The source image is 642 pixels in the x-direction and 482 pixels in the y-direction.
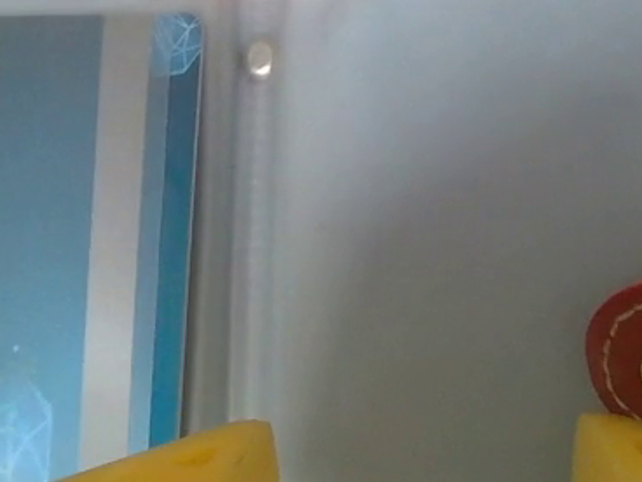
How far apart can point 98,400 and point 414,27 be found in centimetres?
7.7

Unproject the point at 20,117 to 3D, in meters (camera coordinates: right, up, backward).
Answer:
(-0.049, 0.021, -0.120)

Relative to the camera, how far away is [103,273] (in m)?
0.115

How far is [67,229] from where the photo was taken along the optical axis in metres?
0.117

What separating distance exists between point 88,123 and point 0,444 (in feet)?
0.182

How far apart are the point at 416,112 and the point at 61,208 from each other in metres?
0.060

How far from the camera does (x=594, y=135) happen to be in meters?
0.089

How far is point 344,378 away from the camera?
10.3 centimetres

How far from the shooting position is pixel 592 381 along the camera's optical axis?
90 millimetres

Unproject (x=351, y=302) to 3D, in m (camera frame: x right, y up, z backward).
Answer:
(0.005, -0.009, -0.102)

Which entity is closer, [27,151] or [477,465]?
[477,465]

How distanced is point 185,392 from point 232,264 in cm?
2.1

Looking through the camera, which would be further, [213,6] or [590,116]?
[213,6]

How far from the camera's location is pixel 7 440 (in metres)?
0.123

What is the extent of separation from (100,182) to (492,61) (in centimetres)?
6.5

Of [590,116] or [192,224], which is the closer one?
[590,116]

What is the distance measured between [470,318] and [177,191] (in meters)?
0.049

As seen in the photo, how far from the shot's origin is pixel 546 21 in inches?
3.58

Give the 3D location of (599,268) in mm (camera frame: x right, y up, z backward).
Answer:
(37, -4, -89)

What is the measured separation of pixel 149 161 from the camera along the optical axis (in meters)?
0.111

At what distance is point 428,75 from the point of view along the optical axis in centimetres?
9.9
